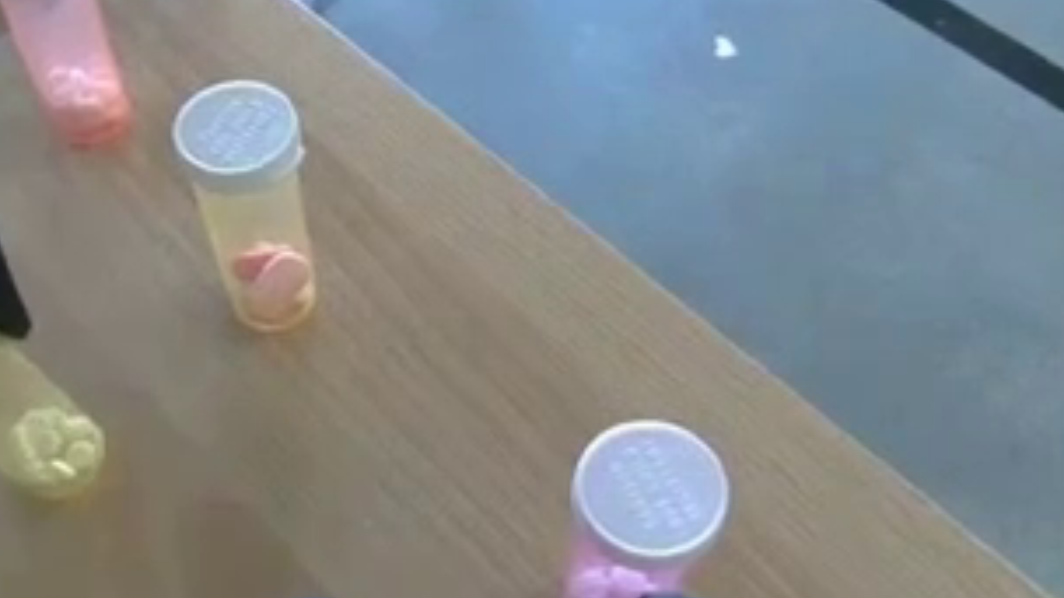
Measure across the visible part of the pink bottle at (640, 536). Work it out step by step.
True span ~ 2.3 cm
Endpoints: (574, 531), (713, 543)
Span in pixels = sqrt((713 - 574)**2 + (543 - 531)**2) = 140 px
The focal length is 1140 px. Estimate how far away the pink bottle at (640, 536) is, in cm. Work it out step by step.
Distance = focal length * true span / span in pixels = 1140 * 2.3 / 140 = 18.7 cm
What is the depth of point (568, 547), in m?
0.258
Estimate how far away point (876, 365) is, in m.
1.377
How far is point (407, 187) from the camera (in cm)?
31.1
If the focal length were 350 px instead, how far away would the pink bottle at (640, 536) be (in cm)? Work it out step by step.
Distance = focal length * true span / span in pixels = 350 * 2.3 / 140 = 5.7 cm
